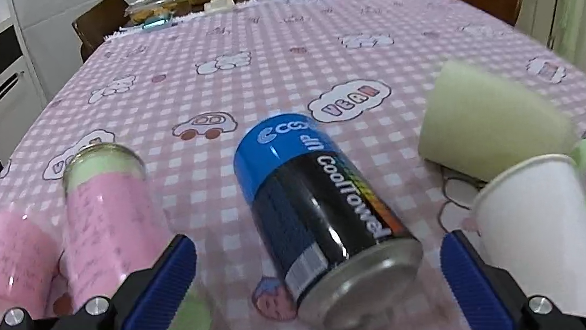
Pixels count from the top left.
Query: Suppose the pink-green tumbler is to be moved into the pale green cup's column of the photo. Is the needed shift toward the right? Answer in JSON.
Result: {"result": "yes"}
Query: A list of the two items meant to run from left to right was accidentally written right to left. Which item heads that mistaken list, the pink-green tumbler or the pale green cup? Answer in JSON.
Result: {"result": "the pale green cup"}
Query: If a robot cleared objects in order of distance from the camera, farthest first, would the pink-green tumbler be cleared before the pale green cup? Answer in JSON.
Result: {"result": "no"}
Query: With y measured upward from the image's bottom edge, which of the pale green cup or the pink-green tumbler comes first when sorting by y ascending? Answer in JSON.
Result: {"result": "the pink-green tumbler"}
